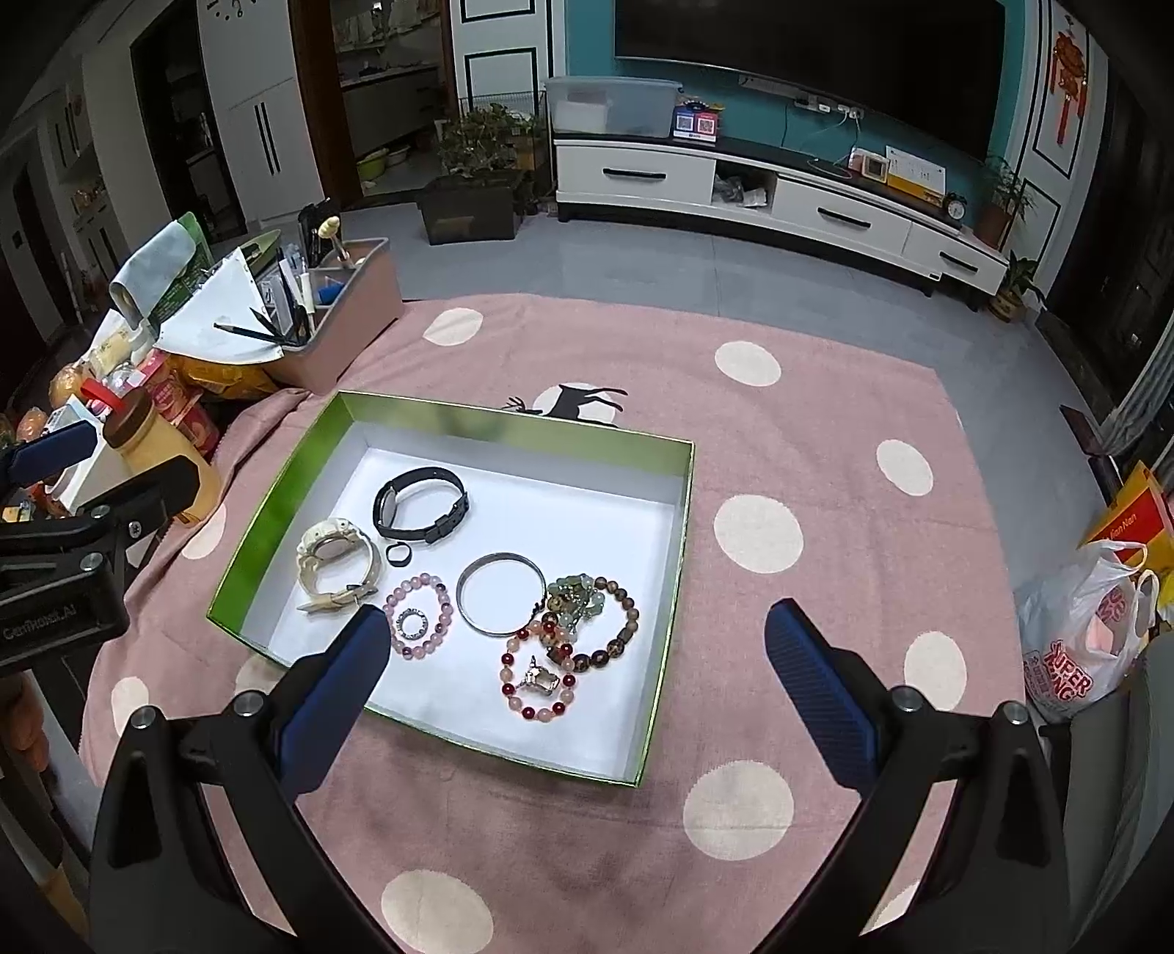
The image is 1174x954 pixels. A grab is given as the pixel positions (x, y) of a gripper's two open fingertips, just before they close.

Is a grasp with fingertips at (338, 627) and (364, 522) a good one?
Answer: Yes

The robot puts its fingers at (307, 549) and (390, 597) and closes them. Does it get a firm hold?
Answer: No

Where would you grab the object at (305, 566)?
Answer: [[330, 629], [360, 520]]

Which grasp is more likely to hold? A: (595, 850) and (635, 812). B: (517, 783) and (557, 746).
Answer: B

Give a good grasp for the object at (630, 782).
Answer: [[619, 718], [669, 727]]

